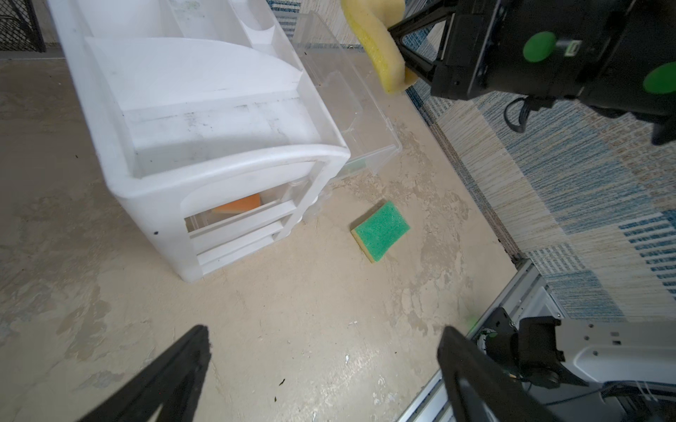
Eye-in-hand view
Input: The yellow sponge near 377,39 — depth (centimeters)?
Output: It's about 21.2 cm away.
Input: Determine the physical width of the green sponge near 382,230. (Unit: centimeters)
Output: Maybe 6.6 cm.
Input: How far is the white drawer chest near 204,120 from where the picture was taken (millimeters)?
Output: 194 mm or so.
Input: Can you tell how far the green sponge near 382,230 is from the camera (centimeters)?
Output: About 46.3 cm.
